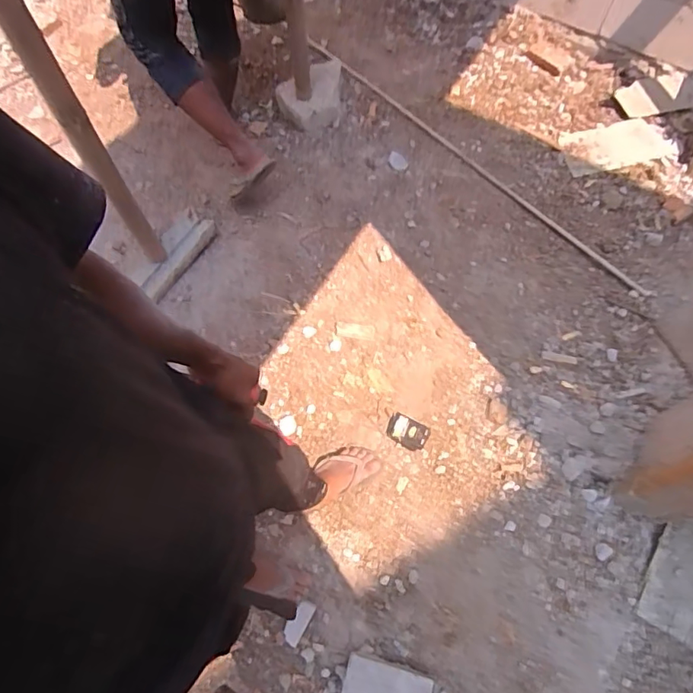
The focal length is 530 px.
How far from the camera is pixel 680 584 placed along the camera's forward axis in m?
1.258

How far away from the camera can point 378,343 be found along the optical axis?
155.2 cm

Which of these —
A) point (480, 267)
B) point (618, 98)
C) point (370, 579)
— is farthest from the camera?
point (618, 98)

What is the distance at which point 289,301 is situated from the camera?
1.585m

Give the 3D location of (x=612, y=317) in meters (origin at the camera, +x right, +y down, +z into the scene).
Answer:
(0.778, -0.086, 1.562)

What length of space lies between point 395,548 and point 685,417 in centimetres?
75.0

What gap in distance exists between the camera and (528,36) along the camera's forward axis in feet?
6.726

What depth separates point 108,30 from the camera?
210.3cm

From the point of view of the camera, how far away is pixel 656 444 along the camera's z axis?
53.06 inches

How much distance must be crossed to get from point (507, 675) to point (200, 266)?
4.409ft

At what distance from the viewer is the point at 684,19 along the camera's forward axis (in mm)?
1756

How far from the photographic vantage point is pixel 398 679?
1.167 m

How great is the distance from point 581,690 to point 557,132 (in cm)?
163.4

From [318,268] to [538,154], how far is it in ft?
2.786

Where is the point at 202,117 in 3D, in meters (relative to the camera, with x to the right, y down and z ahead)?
(-0.393, -0.627, 1.457)

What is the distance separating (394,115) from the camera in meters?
1.868

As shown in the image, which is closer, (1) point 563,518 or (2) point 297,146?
(1) point 563,518

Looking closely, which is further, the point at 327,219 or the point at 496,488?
the point at 327,219

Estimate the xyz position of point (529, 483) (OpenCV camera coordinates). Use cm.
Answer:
(47.6, 35.5, 138.5)

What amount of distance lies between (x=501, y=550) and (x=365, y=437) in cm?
43.8

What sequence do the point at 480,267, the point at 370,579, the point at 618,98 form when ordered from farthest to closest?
the point at 618,98 > the point at 480,267 > the point at 370,579

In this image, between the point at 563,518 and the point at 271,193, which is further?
the point at 271,193

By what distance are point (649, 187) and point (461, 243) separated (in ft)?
2.157
